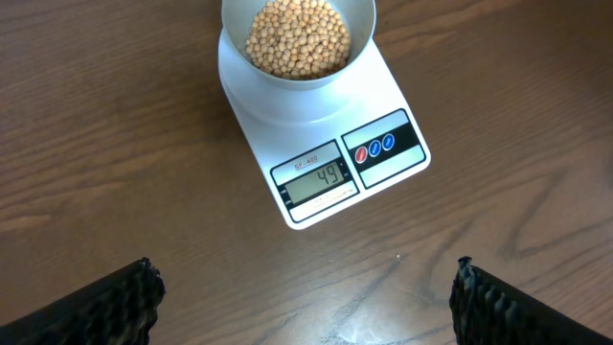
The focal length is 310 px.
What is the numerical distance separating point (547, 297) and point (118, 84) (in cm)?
47.0

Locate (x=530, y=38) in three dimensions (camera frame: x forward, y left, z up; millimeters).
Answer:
(339, -244, 148)

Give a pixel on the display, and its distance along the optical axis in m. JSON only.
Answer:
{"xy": [318, 177], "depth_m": 0.286}

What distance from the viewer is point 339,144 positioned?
0.289 meters

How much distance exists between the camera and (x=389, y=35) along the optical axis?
0.331 m

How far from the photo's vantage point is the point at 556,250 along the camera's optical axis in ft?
0.998

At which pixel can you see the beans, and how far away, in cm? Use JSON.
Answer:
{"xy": [299, 37], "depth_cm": 26.7}

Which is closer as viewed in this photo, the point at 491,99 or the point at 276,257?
the point at 276,257

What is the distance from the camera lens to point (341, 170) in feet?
0.945

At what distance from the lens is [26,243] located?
282 mm

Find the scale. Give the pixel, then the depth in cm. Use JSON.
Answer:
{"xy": [251, 115], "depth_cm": 28.5}

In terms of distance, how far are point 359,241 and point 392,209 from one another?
0.045 meters

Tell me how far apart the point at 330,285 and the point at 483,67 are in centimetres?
27.7

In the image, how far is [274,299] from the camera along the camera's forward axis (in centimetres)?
28.5

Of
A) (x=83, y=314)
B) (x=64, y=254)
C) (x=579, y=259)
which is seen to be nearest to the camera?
(x=83, y=314)

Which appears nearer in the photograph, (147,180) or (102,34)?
(147,180)

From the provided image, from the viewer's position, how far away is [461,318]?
0.312ft

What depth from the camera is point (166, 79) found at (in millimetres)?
312

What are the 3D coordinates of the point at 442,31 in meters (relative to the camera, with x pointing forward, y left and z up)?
(0.335, -0.145, 0.154)
